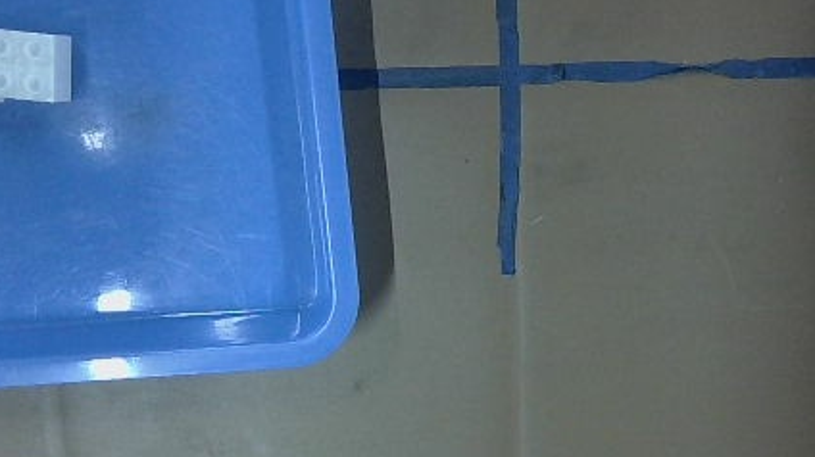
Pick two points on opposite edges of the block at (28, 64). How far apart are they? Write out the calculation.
True size ≈ 3.1 cm
Edges: (28, 33), (28, 100)
Size in the image = 100 - 33 = 67 px
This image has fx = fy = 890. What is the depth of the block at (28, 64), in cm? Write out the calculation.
Distance = focal length · true size / size in the image = 890 · 3.1 / 67 = 41.2 cm
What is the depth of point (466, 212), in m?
0.456
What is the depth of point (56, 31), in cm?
43.4
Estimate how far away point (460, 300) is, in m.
0.465
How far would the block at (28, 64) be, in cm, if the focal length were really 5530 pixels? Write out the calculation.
Distance = focal length · true size / size in the image = 5530 · 3.1 / 67 = 255.9 cm
